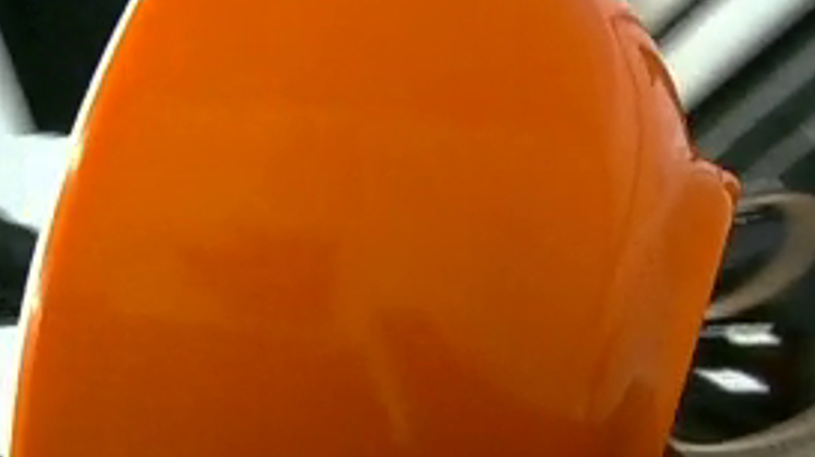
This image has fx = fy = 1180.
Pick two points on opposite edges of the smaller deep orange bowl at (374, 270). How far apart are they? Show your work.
Actual size ≈ 6.4 cm
Edge pixels: (57, 209), (675, 394)
Apparent size = √((675 − 57)² + (394 − 209)²) = 645 px
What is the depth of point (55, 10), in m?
0.26
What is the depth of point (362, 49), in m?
0.11
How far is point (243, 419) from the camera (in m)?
0.10
